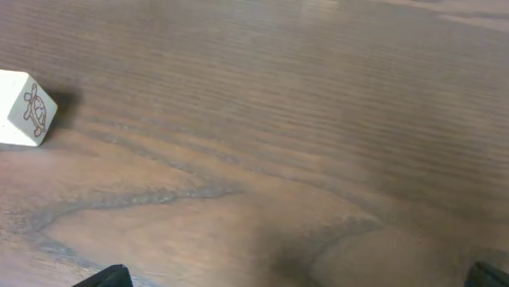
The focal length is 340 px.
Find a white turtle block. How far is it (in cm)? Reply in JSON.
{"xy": [6, 107], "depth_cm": 17.5}
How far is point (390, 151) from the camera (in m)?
0.21
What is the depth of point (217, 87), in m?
0.23
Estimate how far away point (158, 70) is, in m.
0.23
